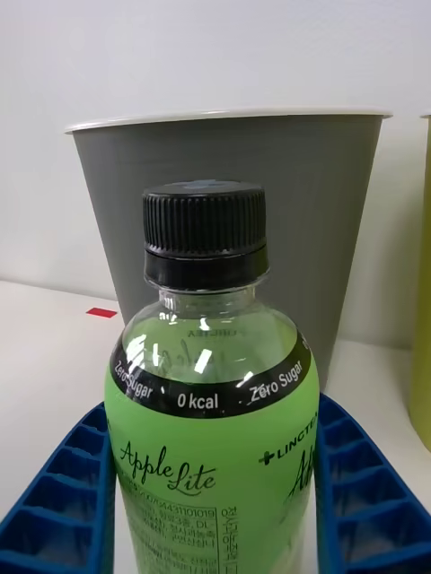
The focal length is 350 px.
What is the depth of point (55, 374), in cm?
36.3
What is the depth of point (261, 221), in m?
0.091
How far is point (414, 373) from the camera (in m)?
0.273
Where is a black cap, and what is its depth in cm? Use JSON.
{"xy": [206, 234], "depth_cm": 8.3}
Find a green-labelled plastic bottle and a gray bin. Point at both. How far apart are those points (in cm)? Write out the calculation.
Green-labelled plastic bottle: pixel (213, 415), depth: about 8.2 cm
Gray bin: pixel (316, 182), depth: about 17.6 cm
Difference across the image: about 9.8 cm
Depth difference = 17.6 - 8.2 = 9.4 cm
Straight-line distance = sqrt(difference across the image^2 + depth difference^2) = sqrt(9.8^2 + 9.4^2) = 13.6 cm
